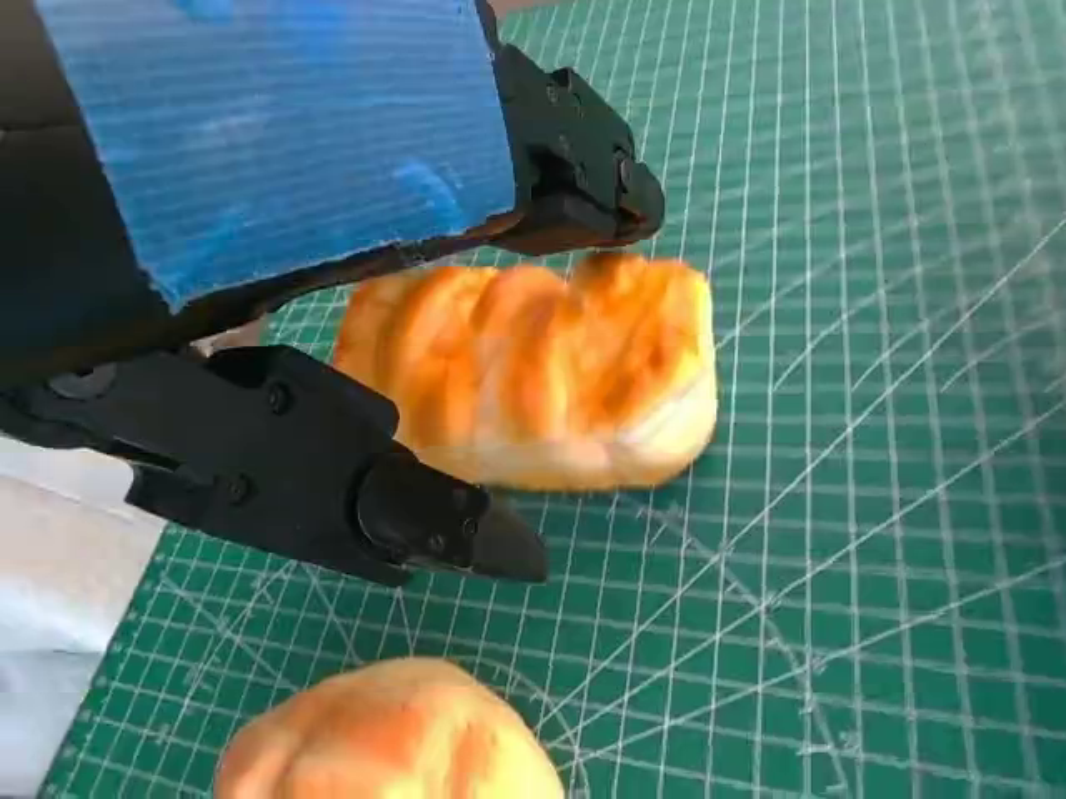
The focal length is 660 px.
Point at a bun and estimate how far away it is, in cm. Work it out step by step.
Pixel: (530, 378)
Edge pixels: (517, 267), (532, 488)
Size in the image = √((532 − 517)² + (488 − 267)²) = 222 px
True size ≈ 5.2 cm
Depth = focal length × true size ÷ size in the image = 660 × 5.2 ÷ 222 = 15.5 cm
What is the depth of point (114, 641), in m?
0.21
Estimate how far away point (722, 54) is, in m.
0.27
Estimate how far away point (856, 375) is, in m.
0.18
